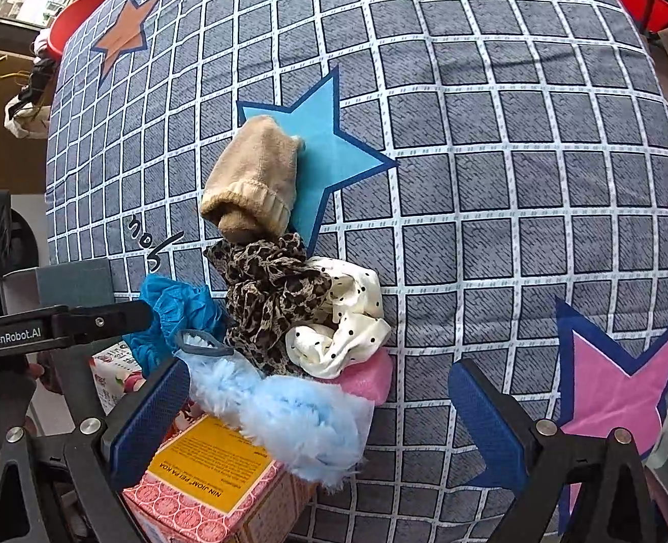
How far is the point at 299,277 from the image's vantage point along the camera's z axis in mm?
171

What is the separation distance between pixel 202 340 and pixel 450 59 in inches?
10.02

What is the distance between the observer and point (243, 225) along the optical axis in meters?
0.183

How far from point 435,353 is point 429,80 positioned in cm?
18.2

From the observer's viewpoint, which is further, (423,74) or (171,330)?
(171,330)

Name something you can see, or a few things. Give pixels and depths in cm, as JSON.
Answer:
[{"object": "leopard-print scrunchie", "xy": [271, 296], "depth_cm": 17.3}, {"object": "cream polka-dot scrunchie", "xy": [345, 329], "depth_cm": 16.1}, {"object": "beige sock", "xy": [253, 179], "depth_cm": 17.7}, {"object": "grey checked bedcover", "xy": [492, 136], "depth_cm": 16.9}, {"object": "fluffy light-blue cloth", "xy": [294, 410], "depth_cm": 13.8}]

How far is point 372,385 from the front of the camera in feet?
0.544

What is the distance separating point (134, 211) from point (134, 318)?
0.552ft

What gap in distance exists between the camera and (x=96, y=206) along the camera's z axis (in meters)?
0.291

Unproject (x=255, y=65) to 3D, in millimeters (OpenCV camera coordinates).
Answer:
(-62, -168, 210)

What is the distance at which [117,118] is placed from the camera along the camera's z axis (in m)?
0.265

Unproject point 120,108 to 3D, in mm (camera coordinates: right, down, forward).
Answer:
(-245, -190, 263)

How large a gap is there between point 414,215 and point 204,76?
220 millimetres

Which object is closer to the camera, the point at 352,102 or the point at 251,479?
the point at 251,479

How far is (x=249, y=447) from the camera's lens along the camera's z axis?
0.166 meters

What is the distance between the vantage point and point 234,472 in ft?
0.465

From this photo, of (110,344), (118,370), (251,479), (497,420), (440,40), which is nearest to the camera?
(497,420)

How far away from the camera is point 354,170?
199 millimetres
